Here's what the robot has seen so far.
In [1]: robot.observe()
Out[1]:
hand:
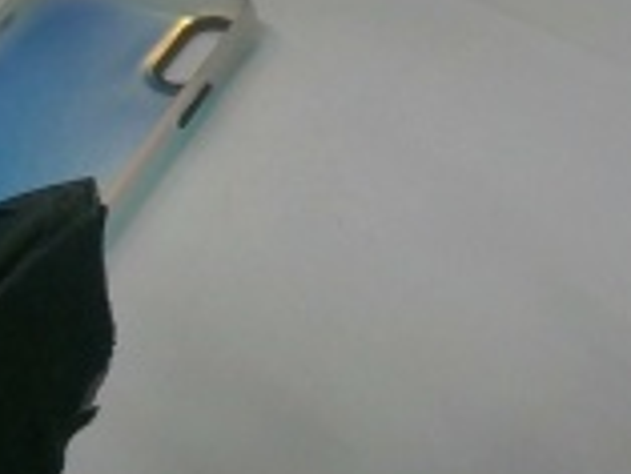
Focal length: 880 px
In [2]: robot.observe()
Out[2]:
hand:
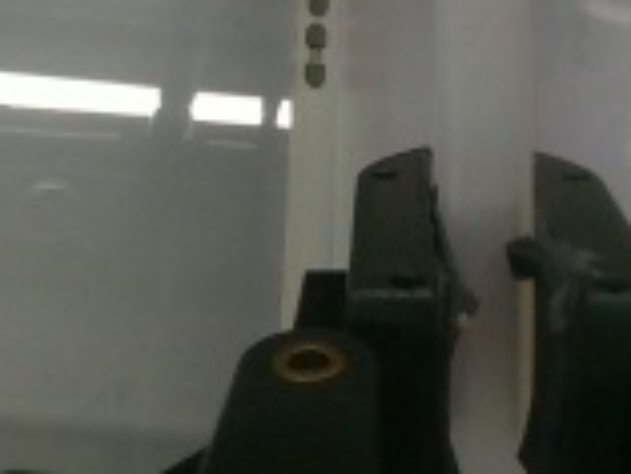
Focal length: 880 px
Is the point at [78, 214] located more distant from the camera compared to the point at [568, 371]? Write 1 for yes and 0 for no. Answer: 1
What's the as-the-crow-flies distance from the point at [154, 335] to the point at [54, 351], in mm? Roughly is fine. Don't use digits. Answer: Twenty millimetres
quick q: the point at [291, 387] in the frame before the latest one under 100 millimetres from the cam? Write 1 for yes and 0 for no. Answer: 0
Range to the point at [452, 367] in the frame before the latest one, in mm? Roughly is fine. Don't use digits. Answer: One hundred seventy-four millimetres
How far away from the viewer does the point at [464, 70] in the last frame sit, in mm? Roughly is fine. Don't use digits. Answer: Eighty-three millimetres
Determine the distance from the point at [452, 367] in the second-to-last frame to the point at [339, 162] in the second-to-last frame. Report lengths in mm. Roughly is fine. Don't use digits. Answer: Sixty-two millimetres
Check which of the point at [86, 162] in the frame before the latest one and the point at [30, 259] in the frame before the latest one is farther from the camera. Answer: The point at [86, 162] in the frame before the latest one
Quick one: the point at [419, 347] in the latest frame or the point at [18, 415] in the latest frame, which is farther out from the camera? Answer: The point at [18, 415] in the latest frame
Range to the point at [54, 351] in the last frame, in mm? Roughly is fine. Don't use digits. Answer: One hundred eighty millimetres
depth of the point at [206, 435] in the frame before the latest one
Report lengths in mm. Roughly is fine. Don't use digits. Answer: One hundred sixty-nine millimetres
